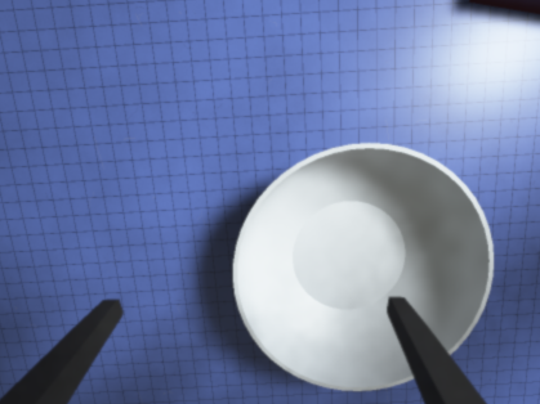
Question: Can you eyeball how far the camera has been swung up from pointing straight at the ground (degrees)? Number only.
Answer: 7

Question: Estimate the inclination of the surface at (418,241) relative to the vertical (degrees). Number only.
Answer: 63

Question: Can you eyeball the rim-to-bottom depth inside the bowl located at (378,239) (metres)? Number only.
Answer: 0.038

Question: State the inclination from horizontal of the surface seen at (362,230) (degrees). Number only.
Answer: 0

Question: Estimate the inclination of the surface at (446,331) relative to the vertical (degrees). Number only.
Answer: 13

